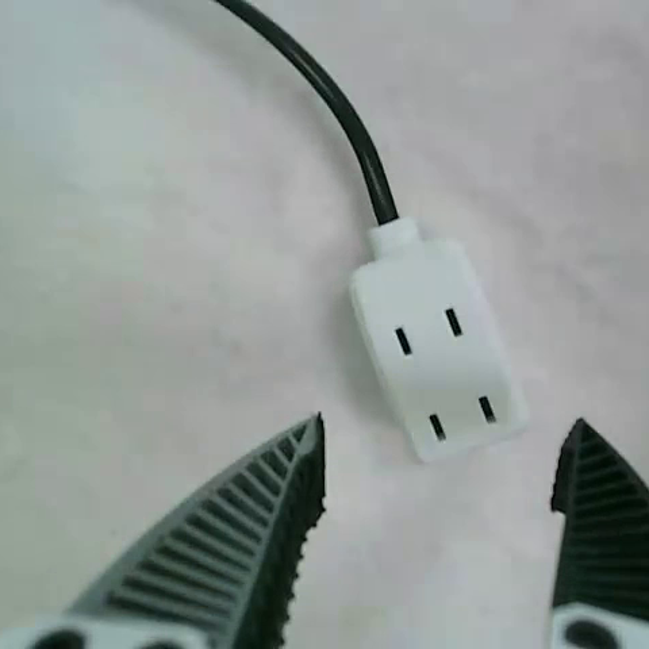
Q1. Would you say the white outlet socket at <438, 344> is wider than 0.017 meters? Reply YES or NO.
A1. YES

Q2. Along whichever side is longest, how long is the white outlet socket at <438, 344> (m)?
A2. 0.056 meters

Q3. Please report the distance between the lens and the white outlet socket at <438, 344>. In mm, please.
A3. 137 millimeters

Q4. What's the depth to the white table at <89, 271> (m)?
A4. 0.160 meters

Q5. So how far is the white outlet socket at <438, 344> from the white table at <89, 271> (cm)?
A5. 9.3 centimeters

